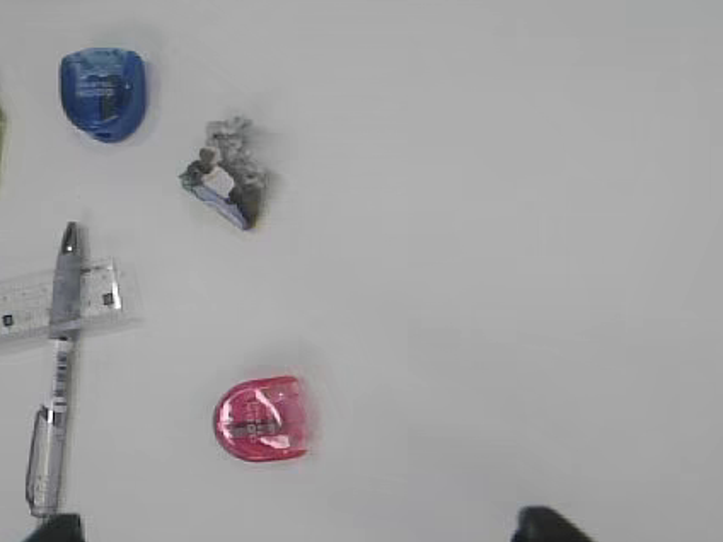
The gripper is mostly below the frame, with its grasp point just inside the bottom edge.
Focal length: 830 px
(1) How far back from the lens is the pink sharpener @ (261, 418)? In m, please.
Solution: 0.366
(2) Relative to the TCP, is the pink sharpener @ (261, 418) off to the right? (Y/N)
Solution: N.
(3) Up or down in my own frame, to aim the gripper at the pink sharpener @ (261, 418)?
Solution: down
